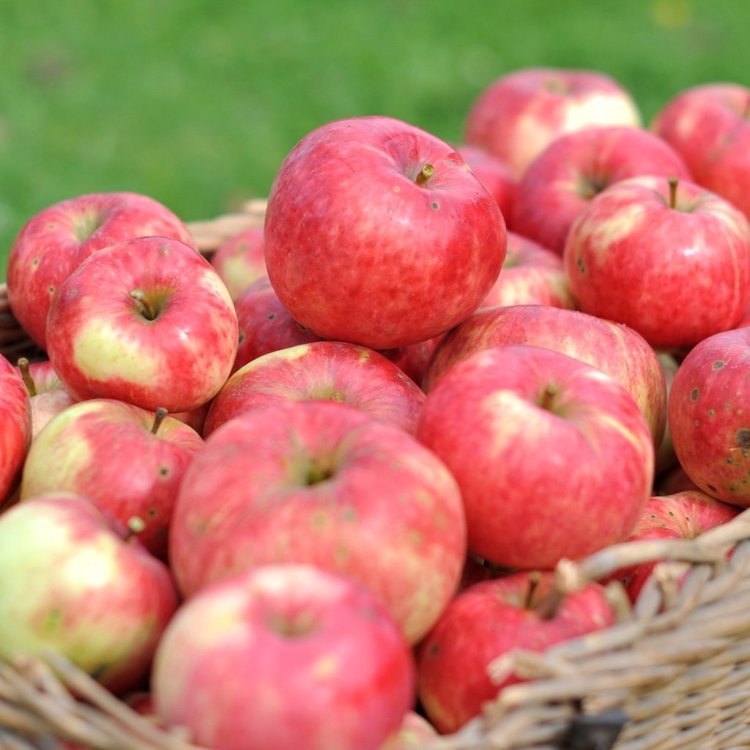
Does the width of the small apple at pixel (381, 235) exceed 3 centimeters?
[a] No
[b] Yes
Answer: [b] Yes
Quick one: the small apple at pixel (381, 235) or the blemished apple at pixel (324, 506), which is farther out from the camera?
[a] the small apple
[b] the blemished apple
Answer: [a] the small apple
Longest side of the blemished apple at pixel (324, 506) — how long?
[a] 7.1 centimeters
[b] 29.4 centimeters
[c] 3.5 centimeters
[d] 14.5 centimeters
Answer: [a] 7.1 centimeters
